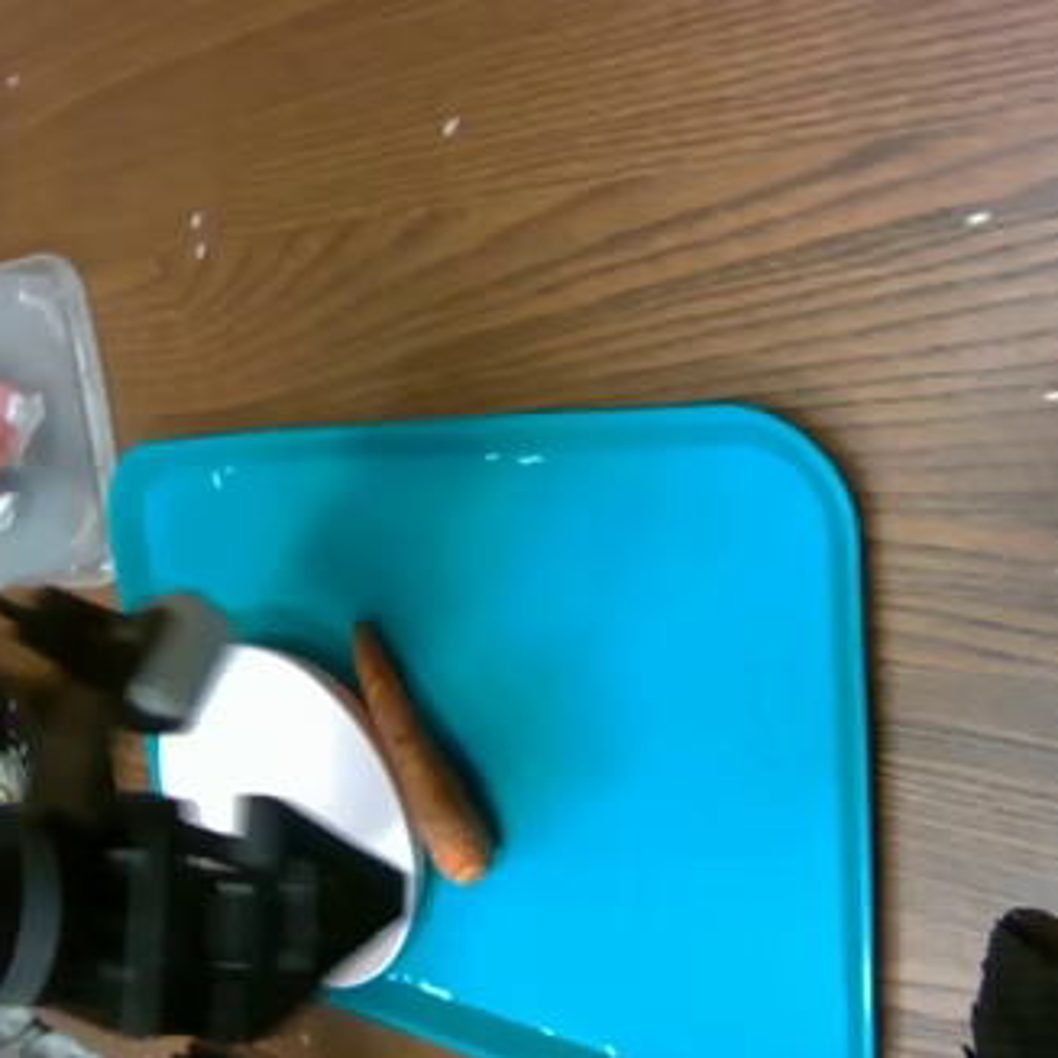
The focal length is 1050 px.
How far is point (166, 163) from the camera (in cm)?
52.0
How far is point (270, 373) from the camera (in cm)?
50.7
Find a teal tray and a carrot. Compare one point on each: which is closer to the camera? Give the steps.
Teal tray: at (596, 561), depth ≈ 41.8 cm
Carrot: at (431, 791), depth ≈ 46.6 cm
Compare the depths: 41.8 < 46.6
Closer: teal tray
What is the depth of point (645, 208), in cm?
37.7
